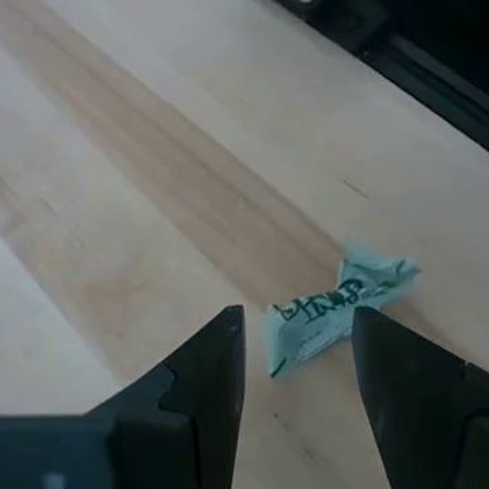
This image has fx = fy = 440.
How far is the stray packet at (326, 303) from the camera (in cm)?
12.4
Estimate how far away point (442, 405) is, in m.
0.064
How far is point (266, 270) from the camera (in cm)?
13.8
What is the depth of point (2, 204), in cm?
15.0
